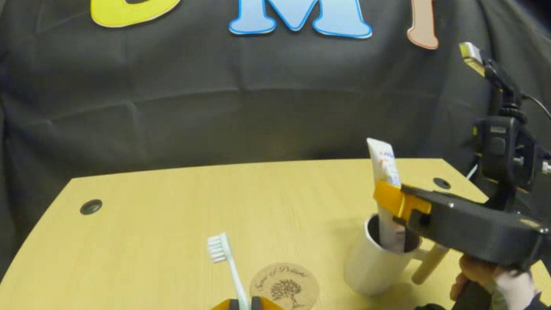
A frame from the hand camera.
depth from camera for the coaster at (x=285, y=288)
Roughly 11.4 in.
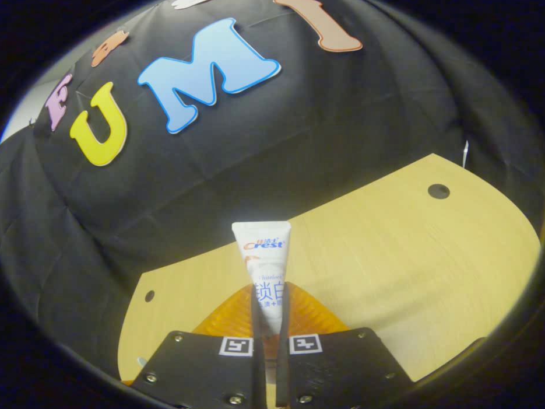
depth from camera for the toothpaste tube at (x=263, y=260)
Roughly 5.5 in.
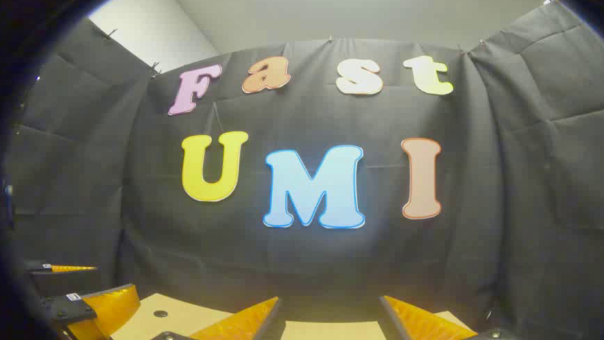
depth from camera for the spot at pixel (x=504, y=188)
Roughly 21.8 in.
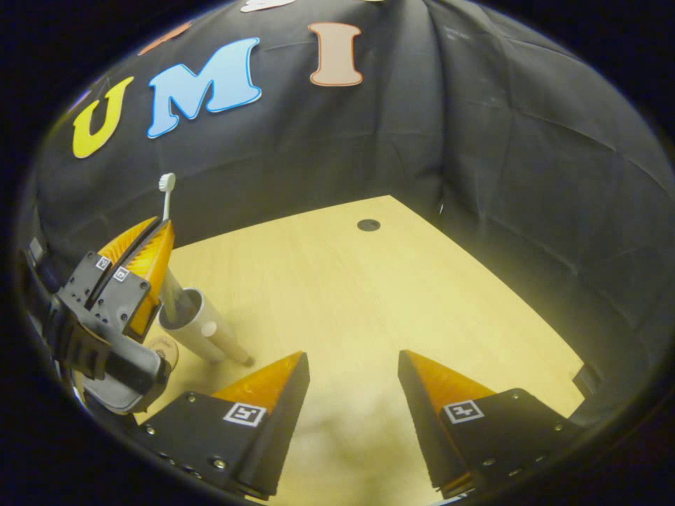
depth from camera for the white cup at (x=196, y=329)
Roughly 8.0 in.
